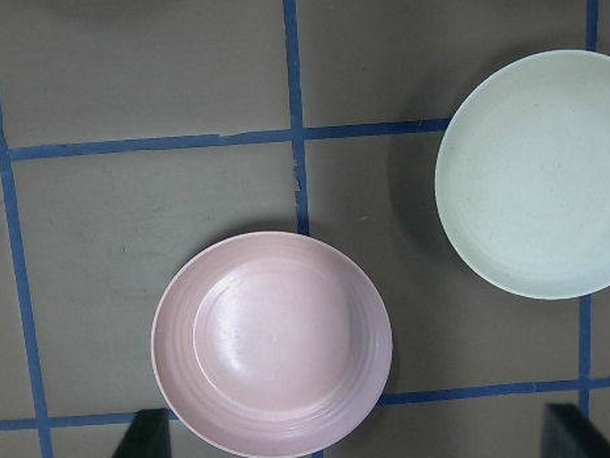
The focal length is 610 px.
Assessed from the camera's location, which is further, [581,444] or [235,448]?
[235,448]

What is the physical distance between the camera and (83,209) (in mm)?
512

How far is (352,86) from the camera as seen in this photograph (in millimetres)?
493

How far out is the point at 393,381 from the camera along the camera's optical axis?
1.805ft

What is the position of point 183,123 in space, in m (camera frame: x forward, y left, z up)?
(0.497, 0.100, 0.087)

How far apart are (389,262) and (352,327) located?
0.07 meters

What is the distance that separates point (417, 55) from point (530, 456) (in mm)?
375

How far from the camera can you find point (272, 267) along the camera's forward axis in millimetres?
524

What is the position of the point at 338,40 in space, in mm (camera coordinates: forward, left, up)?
(484, -27, 152)

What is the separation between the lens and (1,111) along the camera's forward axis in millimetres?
493

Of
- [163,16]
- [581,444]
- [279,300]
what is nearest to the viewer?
[581,444]

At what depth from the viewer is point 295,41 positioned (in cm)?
48.4

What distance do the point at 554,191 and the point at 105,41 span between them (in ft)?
1.28

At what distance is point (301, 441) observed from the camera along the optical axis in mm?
551

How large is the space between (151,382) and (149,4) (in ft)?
1.06

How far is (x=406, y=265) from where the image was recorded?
52.7 cm

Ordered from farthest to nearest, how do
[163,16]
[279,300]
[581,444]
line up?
[279,300], [163,16], [581,444]

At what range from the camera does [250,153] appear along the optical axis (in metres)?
0.50

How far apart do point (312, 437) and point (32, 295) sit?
0.27 meters

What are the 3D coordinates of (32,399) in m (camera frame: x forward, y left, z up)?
(0.549, 0.242, -0.151)

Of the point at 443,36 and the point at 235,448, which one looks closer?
the point at 443,36

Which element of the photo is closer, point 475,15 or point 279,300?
point 475,15
